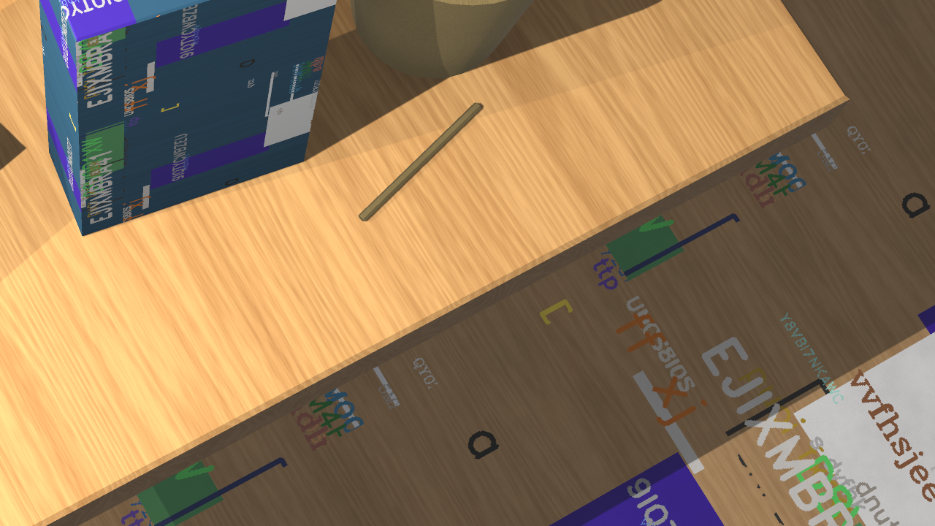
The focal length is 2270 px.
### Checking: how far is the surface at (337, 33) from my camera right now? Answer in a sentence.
By my estimate, the surface at (337, 33) is 35.9 inches from the camera.

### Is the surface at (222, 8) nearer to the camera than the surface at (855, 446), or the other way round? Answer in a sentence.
In the comparison between the surface at (855, 446) and the surface at (222, 8), the closer to the camera is the surface at (222, 8).

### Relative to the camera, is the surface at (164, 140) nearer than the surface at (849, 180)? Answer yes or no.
yes

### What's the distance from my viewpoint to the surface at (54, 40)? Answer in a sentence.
The surface at (54, 40) lies at roughly 29.6 inches from the camera.

